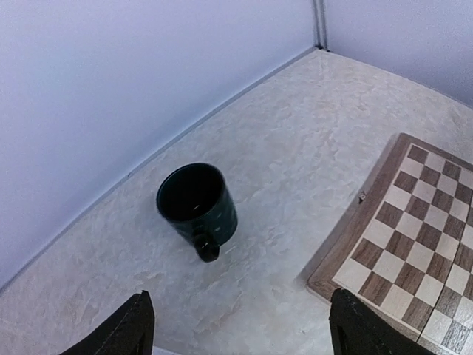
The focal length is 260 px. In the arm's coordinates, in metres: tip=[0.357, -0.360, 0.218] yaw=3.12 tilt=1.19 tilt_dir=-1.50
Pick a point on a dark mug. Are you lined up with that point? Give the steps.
Dark mug: at (194, 201)
Spot straight below the gripper: (281, 345)
Offset right in the image ~ -0.102 m
Offset up in the image ~ 0.195 m
Image right, in the arm's axes = (cos(yaw), sin(yaw)) = (cos(3.12), sin(3.12)) = (-1.000, 0.022)
Image up, in the arm's axes = (-sin(yaw), cos(yaw)) = (-0.022, -1.000)
Move = offset right * image right + offset up * image up = -0.102 * (-1.000, 0.022) + 0.195 * (-0.022, -1.000) = (0.098, -0.197) m
New position = tip + move = (0.357, -0.360) + (0.098, -0.197) = (0.455, -0.557) m
Distance to move = sqrt(0.098**2 + (-0.197)**2) = 0.220 m
Lined up (within 0.02 m)? 0.220 >= 0.02, so no
